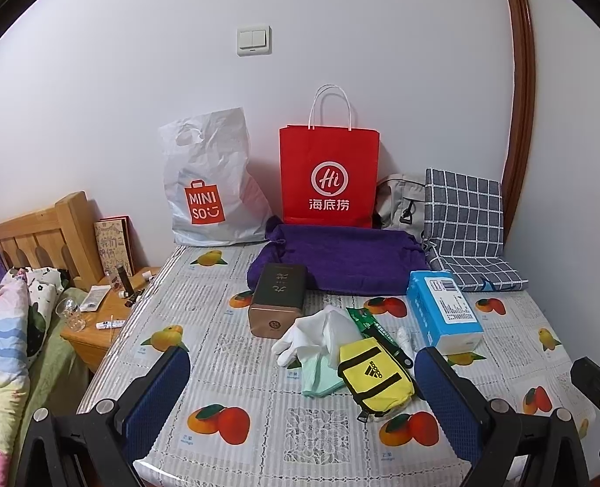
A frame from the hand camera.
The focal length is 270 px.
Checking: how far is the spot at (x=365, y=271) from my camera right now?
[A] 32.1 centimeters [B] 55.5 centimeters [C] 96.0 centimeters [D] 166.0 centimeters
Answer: [B] 55.5 centimeters
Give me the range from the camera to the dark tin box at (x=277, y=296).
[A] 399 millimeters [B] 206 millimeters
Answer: [A] 399 millimeters
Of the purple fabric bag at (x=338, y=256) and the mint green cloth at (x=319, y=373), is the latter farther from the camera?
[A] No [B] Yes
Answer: [A] No
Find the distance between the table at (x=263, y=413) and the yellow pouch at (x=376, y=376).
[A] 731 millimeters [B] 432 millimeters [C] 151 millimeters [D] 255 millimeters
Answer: [C] 151 millimeters
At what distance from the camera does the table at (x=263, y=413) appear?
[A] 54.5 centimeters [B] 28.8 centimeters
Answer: [B] 28.8 centimeters
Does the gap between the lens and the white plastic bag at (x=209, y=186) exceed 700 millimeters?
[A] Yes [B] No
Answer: [B] No
